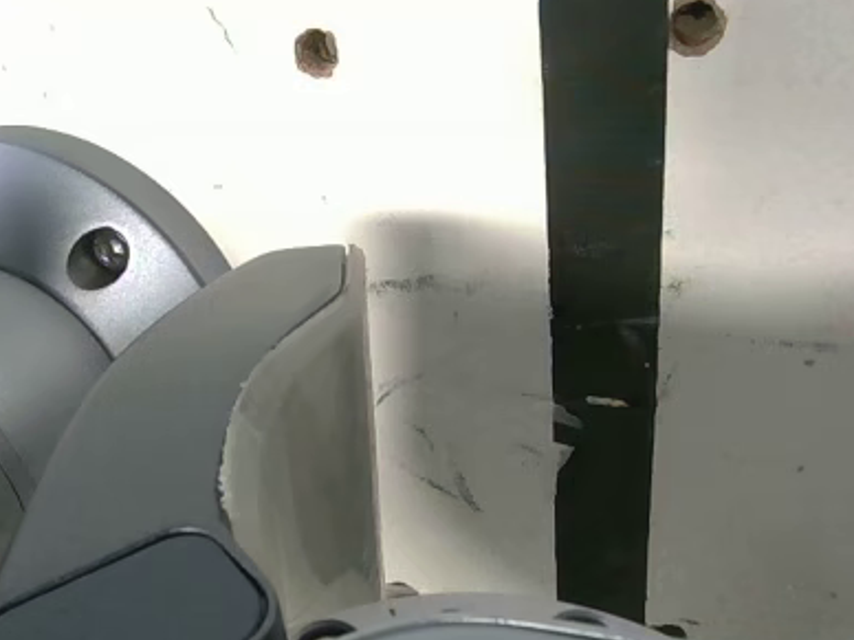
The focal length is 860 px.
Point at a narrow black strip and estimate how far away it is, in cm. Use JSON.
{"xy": [606, 247], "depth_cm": 15.6}
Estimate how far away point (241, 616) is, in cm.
6.7
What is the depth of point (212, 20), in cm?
16.0
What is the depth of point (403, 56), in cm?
15.2
